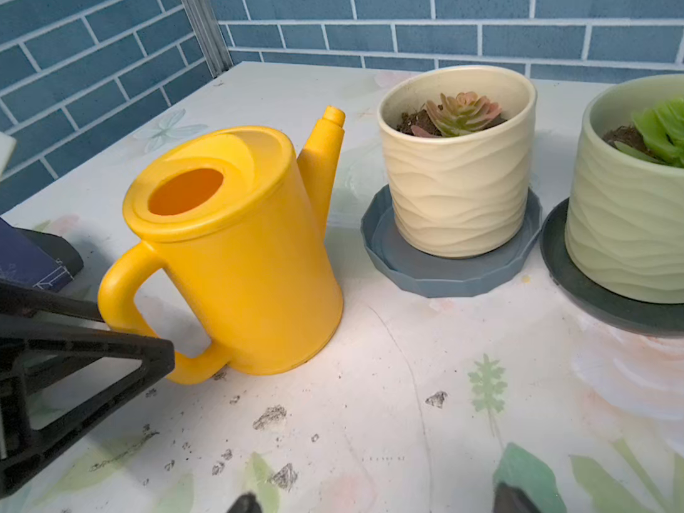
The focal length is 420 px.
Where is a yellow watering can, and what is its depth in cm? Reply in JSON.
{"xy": [226, 207], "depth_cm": 20.1}
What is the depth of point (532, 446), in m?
0.227
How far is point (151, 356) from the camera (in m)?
0.211
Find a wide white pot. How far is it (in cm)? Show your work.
Location: (460, 181)
Edge pixels: (457, 67), (457, 257)
Size in pixels = 257 - 67 = 190 px
True size ≈ 13.4 cm
Depth = focal length × true size / size in pixels = 420 × 13.4 / 190 = 29.6 cm
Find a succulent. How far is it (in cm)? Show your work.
Location: (464, 113)
Edge pixels: (428, 116), (500, 112)
Size in pixels = √((500 - 428)² + (116 - 112)²) = 72 px
True size ≈ 4.9 cm
Depth = focal length × true size / size in pixels = 420 × 4.9 / 72 = 28.6 cm
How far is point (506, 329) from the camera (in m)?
0.279
